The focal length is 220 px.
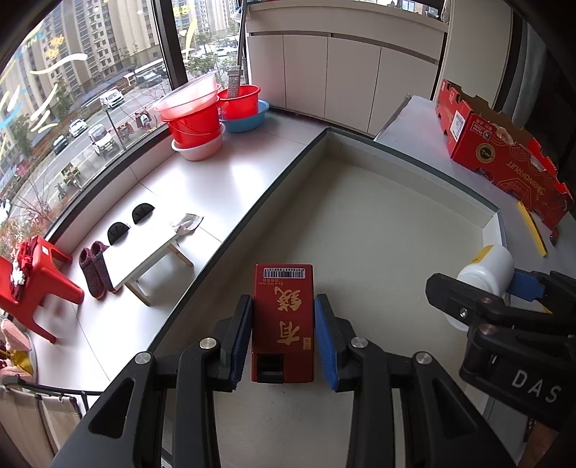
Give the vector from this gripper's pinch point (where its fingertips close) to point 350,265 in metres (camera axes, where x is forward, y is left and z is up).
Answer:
(0.023, -0.049, 0.021)

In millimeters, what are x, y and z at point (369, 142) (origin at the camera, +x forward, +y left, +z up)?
(190, -85, 103)

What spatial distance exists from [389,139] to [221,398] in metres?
0.336

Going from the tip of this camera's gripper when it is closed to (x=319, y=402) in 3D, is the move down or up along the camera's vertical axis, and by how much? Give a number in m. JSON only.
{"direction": "down", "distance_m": 0.058}

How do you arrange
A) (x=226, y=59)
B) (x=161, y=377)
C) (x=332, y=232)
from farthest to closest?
(x=226, y=59) > (x=332, y=232) > (x=161, y=377)

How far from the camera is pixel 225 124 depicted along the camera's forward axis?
1197 mm

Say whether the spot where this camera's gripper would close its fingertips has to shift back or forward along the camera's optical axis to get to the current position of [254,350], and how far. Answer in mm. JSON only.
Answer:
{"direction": "back", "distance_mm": 23}

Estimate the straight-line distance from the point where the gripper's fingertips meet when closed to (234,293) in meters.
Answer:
0.035

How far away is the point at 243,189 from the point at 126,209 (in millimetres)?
669

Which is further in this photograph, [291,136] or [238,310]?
[291,136]

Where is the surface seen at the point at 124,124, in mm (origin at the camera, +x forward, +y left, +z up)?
(901, 925, 714)

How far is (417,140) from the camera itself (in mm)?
262

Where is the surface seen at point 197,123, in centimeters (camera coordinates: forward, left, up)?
(95.0, 43.7, 62.6)

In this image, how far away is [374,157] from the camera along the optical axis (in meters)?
0.196

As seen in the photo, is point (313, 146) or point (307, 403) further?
point (313, 146)

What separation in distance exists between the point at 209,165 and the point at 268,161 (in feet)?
1.064

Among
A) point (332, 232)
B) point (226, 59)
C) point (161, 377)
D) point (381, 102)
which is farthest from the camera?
point (226, 59)

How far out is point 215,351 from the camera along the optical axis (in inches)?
2.94

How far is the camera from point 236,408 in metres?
0.105

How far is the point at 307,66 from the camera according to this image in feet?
3.128

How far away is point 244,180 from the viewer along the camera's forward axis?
3.326 feet

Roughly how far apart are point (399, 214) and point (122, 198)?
137.3cm

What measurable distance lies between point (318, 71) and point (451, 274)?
4.214ft

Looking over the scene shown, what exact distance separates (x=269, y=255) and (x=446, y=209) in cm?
18.9

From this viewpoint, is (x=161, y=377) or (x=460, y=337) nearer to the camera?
(x=161, y=377)

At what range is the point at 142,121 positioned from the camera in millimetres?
986

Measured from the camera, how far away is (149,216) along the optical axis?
0.666 metres
